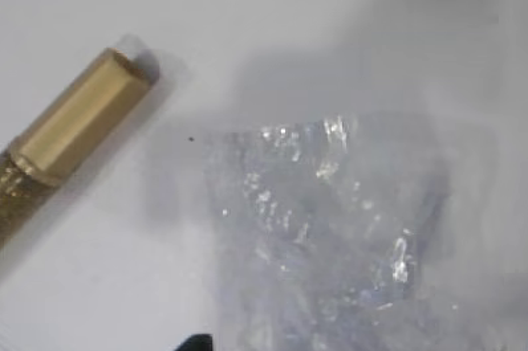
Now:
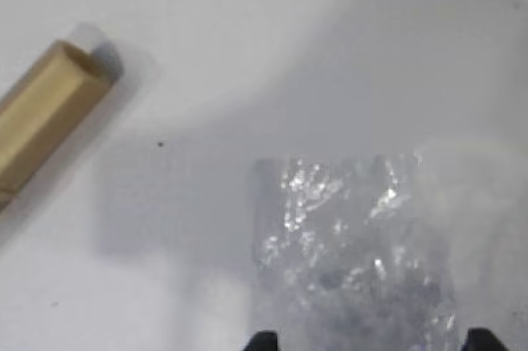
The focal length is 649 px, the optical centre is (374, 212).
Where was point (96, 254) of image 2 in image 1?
[132, 234]
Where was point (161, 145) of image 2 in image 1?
[191, 139]
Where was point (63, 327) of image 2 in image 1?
[101, 298]
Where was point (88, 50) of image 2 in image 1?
[131, 58]
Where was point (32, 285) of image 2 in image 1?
[76, 261]
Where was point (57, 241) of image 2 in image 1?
[99, 222]
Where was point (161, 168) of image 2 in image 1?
[190, 158]
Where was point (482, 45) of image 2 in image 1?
[464, 53]
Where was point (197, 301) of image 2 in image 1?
[219, 274]
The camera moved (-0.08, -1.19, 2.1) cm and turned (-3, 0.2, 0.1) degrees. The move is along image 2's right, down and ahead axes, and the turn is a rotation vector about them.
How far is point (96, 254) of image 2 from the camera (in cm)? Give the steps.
Match in image 1: (132, 234)
Lens distortion: small
Corrected for the turn = (132, 234) rotated by (3, -0.2, -0.1) degrees = (130, 200)
Parallax in y = 200 − 254 = -54 px
Pixels from centre = 200 − 212 = -12 px
Depth = (focal length × move down − pixels from centre × move ahead) ÷ parallax = (649 × (-1.19) − (-12) × 2.1) ÷ (-54) = (-772.31 − (-25.2)) ÷ (-54) = -747.11 ÷ (-54) = 13.8 cm
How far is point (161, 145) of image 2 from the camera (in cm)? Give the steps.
Match in image 1: (191, 139)
Lens distortion: small
Corrected for the turn = (191, 139) rotated by (3, -0.2, -0.1) degrees = (187, 105)
Parallax in y = 105 − 145 = -40 px
Pixels from centre = 105 − 212 = -107 px
Depth = (focal length × move down − pixels from centre × move ahead) ÷ parallax = (649 × (-1.19) − (-107) × 2.1) ÷ (-40) = (-772.31 − (-224.7)) ÷ (-40) = -547.61 ÷ (-40) = 13.7 cm
